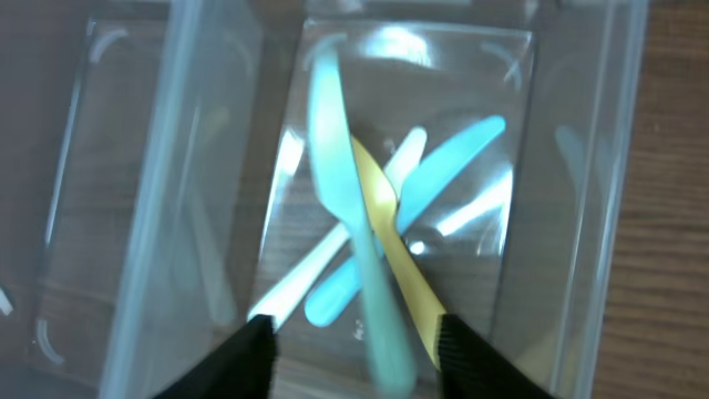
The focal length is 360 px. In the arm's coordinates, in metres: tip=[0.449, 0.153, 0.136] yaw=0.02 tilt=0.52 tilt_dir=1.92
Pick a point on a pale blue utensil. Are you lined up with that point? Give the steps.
Pale blue utensil: at (432, 176)
Going straight down, the gripper lands at: (390, 267)
Gap right in the picture: about 0.026 m
Gap up in the picture: about 0.056 m
Picture right, in the arm's axes = (cos(yaw), sin(yaw)) = (cos(0.02), sin(0.02)) = (1.000, 0.020)
Picture up, in the arm's axes = (-sin(yaw), cos(yaw)) = (-0.020, 1.000)
Move = gap right * picture right + gap up * picture up = 0.026 * (1.000, 0.020) + 0.056 * (-0.020, 1.000) = (0.025, 0.057) m
Goal = tip + move = (0.449, 0.153) + (0.025, 0.057) = (0.474, 0.210) m
Distance to move = sqrt(0.025^2 + 0.057^2) = 0.062 m
Lined up (within 0.02 m)? 0.062 >= 0.02, so no
